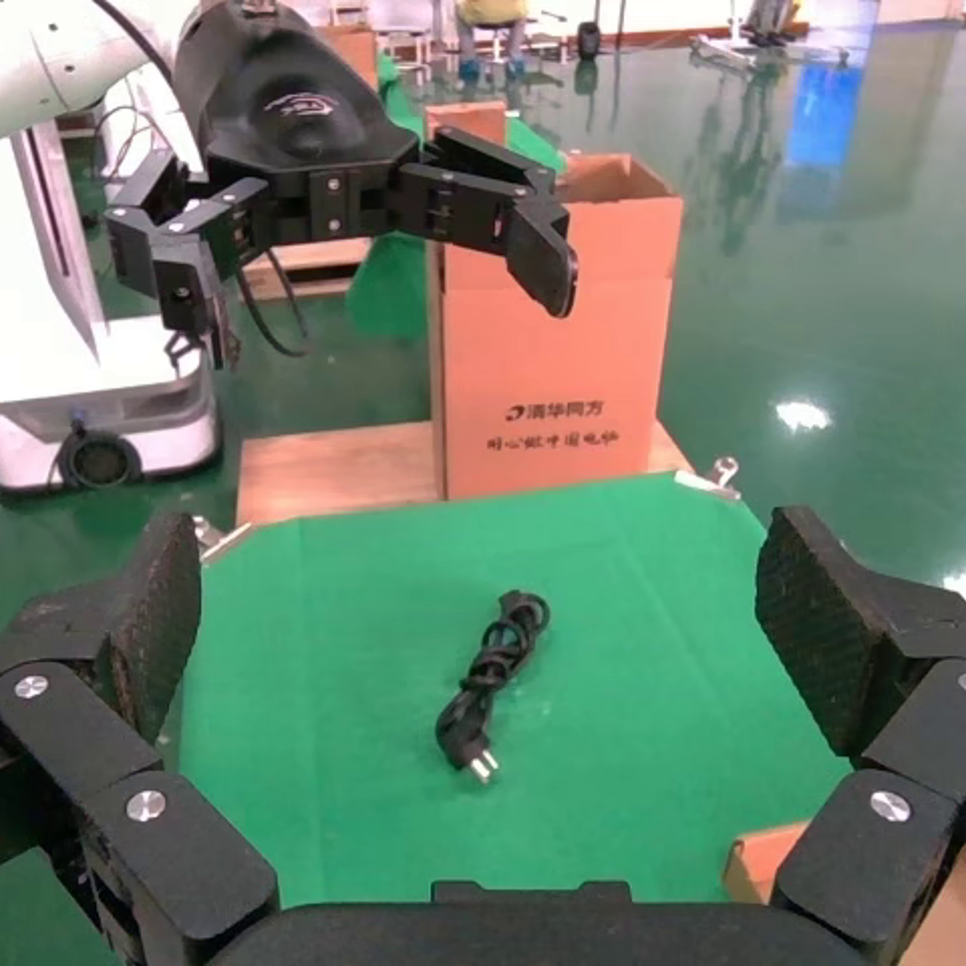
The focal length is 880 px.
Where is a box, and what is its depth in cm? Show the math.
Pixel: (544, 381)
Endpoints: (432, 330), (667, 320)
Apparent span = sqrt((667 - 432)^2 + (330 - 320)^2) = 235 px
True span ≈ 40.0 cm
Distance = focal length * true span / apparent span = 880 * 40.0 / 235 = 149.8 cm
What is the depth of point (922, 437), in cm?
208.8
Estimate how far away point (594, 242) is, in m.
1.404
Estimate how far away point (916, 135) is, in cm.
403.7
